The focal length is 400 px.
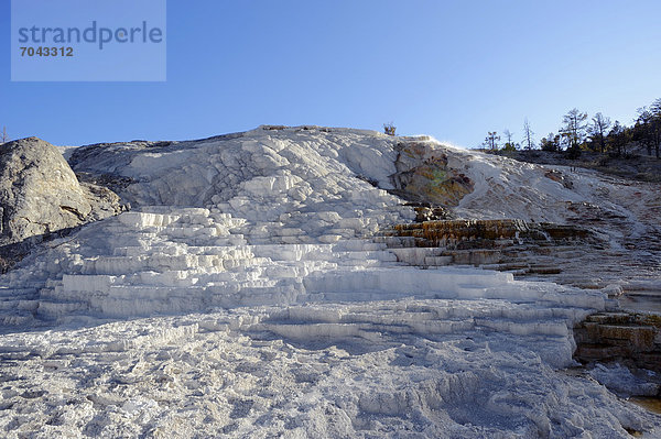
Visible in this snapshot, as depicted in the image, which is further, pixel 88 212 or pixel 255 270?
pixel 88 212

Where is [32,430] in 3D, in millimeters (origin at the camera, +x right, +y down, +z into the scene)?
(-2050, 1455, 2773)

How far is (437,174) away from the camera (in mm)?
13844

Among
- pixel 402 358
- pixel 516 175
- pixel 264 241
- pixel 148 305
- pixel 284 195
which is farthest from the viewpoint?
pixel 516 175

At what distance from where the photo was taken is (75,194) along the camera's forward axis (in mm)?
9336

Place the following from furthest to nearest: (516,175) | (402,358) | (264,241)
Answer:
(516,175) > (264,241) > (402,358)

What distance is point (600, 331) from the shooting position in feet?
14.5

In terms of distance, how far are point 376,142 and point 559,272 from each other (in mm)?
9406

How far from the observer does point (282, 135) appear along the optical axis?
49.3 feet

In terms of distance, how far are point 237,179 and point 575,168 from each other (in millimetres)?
12805

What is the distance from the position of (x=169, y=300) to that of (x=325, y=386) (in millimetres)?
3138

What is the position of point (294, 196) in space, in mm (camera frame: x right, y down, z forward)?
(-978, -632, 11016)

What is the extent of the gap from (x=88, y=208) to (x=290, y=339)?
7.08m

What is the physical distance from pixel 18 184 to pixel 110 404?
24.5ft

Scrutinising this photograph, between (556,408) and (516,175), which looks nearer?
(556,408)

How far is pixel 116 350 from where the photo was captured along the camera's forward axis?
417 centimetres

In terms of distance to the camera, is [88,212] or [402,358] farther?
[88,212]

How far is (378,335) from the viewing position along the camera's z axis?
4.47m

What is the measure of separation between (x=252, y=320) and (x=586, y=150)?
85.6 feet

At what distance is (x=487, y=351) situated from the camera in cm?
394

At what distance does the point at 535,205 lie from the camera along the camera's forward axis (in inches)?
466

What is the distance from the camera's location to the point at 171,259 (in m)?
6.14

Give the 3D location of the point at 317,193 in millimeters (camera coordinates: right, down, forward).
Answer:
(-358, -747, 11383)
